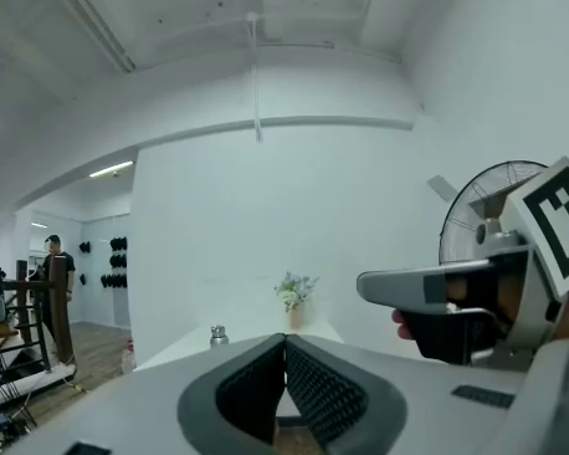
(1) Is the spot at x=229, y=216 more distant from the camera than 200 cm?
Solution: no
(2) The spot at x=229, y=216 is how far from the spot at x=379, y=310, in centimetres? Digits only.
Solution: 113.2
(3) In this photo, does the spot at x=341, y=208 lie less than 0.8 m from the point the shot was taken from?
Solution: no
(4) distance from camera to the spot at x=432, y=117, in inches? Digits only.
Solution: 48.0
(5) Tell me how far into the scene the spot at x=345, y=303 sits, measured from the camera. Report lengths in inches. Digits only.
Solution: 41.8
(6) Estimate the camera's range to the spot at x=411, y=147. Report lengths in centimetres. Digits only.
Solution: 130.5
